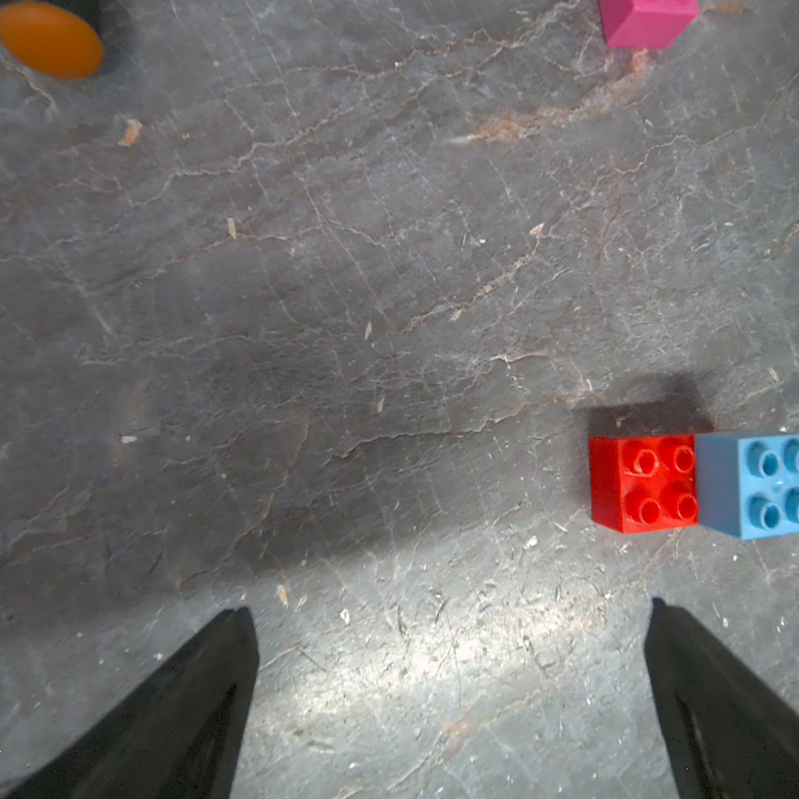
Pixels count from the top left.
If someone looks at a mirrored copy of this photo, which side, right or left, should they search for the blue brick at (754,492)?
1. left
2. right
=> 1.
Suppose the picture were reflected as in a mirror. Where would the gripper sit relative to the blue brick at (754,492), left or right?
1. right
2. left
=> 1.
